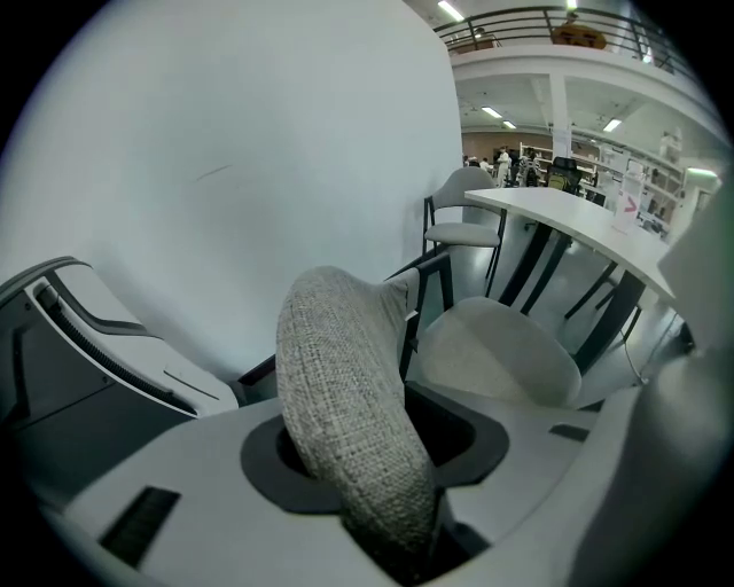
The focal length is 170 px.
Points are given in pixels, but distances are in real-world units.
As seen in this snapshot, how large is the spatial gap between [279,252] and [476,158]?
7519mm

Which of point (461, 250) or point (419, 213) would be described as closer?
point (419, 213)

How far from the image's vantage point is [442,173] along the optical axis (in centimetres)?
120.4

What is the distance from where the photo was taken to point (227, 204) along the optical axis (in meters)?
0.501

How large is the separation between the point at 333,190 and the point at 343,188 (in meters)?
0.060

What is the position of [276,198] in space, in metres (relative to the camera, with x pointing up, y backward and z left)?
(0.407, -0.617, 0.398)

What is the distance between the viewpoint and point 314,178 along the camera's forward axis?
2.218 feet

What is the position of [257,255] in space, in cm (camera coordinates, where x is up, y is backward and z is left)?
(17.5, -65.9, 49.5)

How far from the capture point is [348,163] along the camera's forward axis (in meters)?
0.735

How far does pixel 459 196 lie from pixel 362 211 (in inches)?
26.95

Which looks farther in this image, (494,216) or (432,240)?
(494,216)

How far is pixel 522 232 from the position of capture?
1708 mm

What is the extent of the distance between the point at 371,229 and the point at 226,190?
75.7 cm

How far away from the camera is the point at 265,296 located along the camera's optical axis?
2.468 ft

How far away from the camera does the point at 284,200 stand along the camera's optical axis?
64.0cm

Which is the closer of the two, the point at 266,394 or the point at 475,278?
the point at 266,394

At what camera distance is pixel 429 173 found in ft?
3.653

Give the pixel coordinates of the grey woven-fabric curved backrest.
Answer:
(350, 414)
